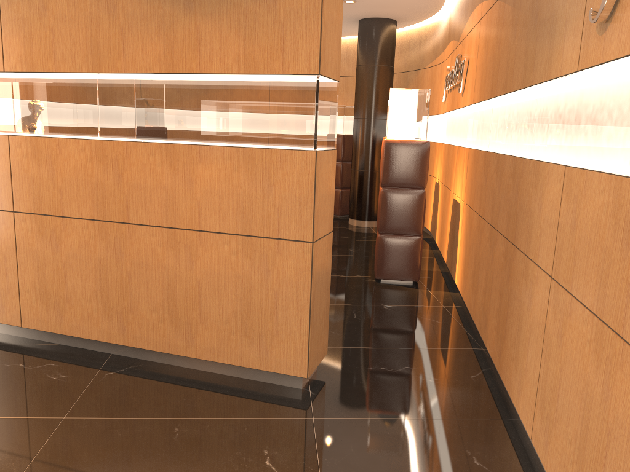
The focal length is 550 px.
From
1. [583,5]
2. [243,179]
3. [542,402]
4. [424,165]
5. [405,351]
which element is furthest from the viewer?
[424,165]

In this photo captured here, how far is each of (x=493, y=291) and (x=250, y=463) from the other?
2.03 metres

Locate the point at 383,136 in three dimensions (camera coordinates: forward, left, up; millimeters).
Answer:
(8870, -1115, 1625)

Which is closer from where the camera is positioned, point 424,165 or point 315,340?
point 315,340

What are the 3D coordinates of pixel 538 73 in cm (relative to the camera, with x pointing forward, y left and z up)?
(296, -121, 88)

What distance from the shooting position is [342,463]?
261 centimetres

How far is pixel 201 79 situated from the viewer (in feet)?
10.3

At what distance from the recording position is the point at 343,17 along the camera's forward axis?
8.57 meters

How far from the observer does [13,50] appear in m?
3.49

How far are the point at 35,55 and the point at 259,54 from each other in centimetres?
153

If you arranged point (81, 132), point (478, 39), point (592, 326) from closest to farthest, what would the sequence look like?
point (592, 326) → point (81, 132) → point (478, 39)

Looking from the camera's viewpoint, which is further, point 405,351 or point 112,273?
point 405,351

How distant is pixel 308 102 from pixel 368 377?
1780 mm

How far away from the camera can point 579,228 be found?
221 centimetres

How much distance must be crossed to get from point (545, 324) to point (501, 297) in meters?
0.91

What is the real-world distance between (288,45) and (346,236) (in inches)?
212

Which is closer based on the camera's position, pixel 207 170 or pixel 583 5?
pixel 583 5

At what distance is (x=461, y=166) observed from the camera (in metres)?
5.59

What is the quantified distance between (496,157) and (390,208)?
1.82 metres

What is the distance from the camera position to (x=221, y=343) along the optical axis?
3394 mm

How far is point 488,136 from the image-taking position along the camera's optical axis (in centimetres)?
425

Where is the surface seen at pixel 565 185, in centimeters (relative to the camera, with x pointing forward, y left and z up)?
(241, -111, 22)

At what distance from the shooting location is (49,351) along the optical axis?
3733 millimetres
